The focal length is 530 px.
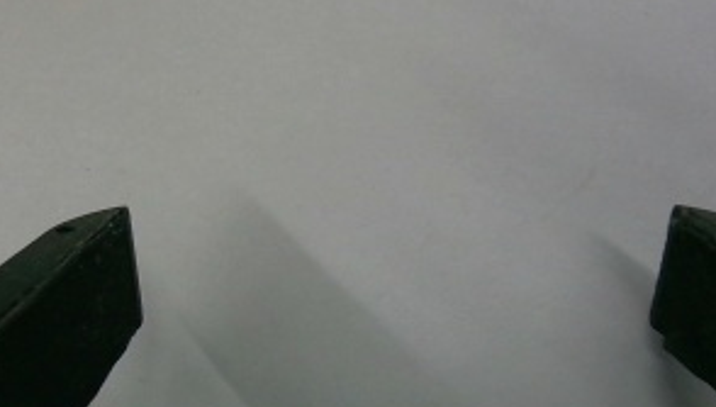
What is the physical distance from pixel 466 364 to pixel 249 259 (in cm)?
4.9

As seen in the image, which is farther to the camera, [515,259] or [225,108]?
[225,108]

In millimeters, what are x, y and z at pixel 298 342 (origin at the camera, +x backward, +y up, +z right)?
(-106, -28, -12)

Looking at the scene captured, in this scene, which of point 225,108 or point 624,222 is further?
point 225,108

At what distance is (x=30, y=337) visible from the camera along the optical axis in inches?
2.36

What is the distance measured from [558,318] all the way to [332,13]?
0.095 m

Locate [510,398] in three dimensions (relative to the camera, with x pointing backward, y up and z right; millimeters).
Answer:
(-99, -36, 28)

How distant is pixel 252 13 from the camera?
14.4 centimetres

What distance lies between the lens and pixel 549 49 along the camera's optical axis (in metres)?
0.130

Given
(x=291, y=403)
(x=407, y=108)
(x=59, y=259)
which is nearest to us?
(x=59, y=259)

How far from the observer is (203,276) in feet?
0.372

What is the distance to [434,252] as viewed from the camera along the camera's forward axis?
111mm

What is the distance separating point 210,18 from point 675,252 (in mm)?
125

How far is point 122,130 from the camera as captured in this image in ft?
0.431

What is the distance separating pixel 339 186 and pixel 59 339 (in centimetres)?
6.7

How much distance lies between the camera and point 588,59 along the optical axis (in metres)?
0.128

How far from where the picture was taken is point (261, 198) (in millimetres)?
120

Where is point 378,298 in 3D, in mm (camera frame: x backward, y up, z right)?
(-108, -19, 4)

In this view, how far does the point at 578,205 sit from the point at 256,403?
77 mm

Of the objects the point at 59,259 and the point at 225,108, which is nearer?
the point at 59,259

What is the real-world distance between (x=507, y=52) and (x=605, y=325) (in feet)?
0.222

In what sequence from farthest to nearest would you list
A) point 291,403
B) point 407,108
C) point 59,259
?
point 407,108
point 291,403
point 59,259

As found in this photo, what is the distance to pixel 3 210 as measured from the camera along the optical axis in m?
0.125
